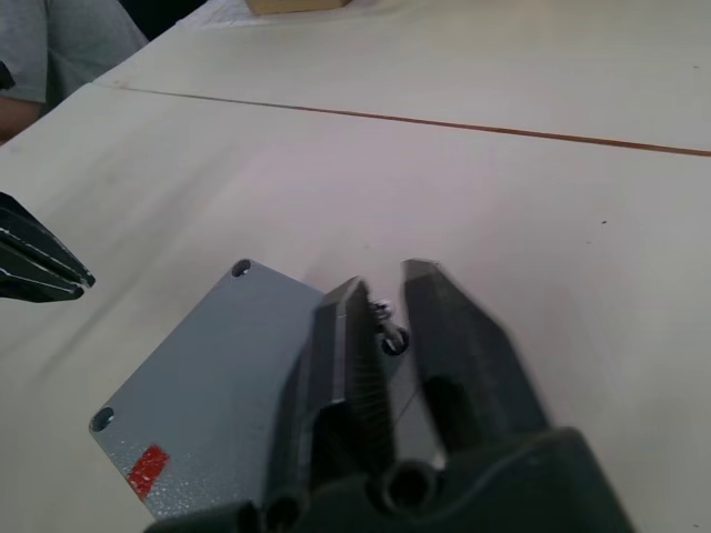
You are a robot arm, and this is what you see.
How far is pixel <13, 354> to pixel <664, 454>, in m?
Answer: Around 0.318m, point to point.
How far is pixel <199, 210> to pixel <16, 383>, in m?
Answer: Around 0.142m, point to point.
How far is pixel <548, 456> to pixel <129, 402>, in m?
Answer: Around 0.121m, point to point.
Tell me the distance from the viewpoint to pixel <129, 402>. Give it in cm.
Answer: Depth: 13.0cm.
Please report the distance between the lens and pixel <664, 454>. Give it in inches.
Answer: I'd estimate 5.0in.
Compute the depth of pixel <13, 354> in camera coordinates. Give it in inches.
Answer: Somewhere near 9.9in.
